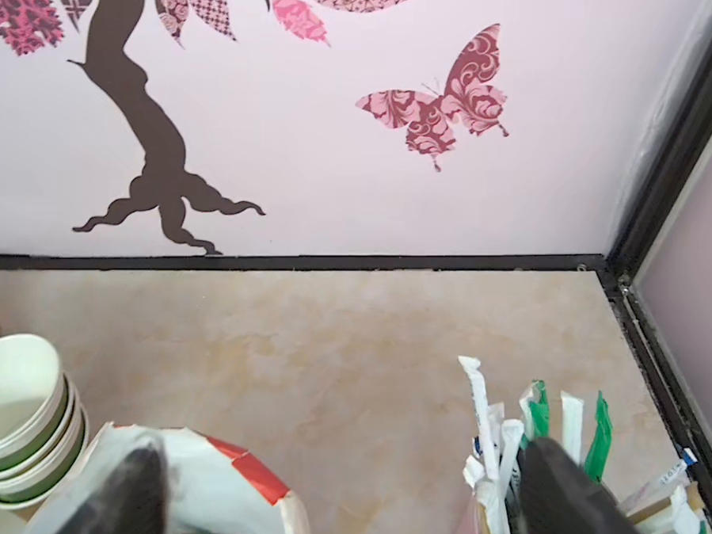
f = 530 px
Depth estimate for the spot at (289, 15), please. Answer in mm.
514 millimeters.
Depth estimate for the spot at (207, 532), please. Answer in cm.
39.6 centimeters.
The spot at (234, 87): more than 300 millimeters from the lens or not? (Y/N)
Y.
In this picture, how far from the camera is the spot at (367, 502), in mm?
542 millimeters.
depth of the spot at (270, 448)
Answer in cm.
56.7 centimeters.
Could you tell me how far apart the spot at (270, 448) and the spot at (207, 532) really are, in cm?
17.1 centimeters.
